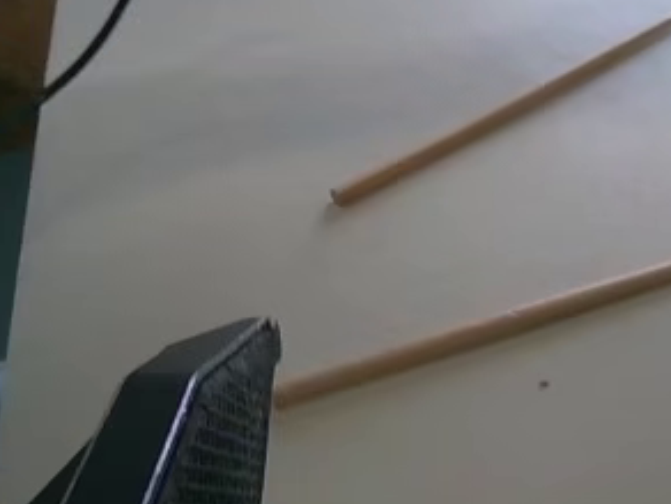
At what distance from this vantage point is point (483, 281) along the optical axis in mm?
360

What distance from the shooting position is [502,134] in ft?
1.399

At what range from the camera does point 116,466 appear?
0.069 meters

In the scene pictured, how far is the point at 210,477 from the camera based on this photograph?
77 mm

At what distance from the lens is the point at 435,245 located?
0.377 metres

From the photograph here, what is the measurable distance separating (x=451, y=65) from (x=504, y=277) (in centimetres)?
15.1

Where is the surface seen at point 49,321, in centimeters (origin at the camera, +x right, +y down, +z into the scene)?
(-11.1, 2.7, 36.3)

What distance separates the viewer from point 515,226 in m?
0.382

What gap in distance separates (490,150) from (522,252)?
6.6 centimetres

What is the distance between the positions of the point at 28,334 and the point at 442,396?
6.38 inches

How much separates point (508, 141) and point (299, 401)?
6.79 inches

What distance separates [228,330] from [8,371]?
275mm

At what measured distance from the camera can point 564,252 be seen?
14.57 inches

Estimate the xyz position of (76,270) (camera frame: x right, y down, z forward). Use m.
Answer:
(-0.105, 0.008, 0.379)

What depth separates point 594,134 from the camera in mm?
424

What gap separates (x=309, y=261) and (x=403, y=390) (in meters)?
0.076

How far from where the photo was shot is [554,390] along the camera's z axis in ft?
1.051

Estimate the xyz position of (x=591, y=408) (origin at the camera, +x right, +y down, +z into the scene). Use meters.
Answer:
(0.090, 0.055, 0.315)
